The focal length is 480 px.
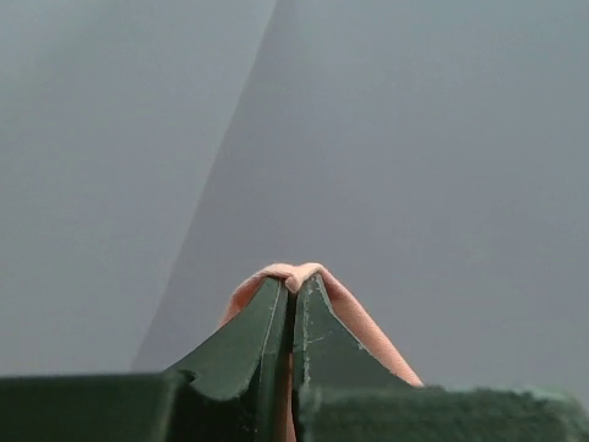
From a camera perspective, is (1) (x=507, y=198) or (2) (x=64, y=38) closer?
(2) (x=64, y=38)

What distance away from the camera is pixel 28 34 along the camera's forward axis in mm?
428

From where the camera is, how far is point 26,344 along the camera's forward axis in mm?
515

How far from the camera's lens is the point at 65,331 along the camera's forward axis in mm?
570

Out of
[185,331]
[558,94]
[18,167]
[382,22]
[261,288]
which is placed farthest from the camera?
[185,331]

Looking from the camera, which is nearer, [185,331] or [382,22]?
[382,22]

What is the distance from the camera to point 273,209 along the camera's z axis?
0.716 meters

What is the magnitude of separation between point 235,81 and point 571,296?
561 millimetres

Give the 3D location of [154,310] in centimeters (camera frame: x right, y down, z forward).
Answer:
(-21.9, 14.0, 77.1)

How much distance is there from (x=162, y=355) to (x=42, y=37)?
1.690 feet

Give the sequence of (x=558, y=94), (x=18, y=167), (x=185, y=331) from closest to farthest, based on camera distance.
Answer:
(x=18, y=167) → (x=558, y=94) → (x=185, y=331)

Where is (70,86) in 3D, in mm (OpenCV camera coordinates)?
(-221, -133, 477)

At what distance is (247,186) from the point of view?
72.4 centimetres

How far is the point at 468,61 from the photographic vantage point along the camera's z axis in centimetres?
63.7

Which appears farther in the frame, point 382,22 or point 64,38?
point 382,22

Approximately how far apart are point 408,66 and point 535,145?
20.4 cm

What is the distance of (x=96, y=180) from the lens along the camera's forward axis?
542 mm

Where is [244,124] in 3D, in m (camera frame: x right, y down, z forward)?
(-0.075, -0.146, 0.721)

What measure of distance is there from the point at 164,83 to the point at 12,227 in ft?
0.793

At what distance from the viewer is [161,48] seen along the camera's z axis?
1.859ft

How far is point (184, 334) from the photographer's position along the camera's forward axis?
0.771 meters

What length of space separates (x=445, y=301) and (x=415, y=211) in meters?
0.133

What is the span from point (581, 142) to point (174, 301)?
0.632 meters
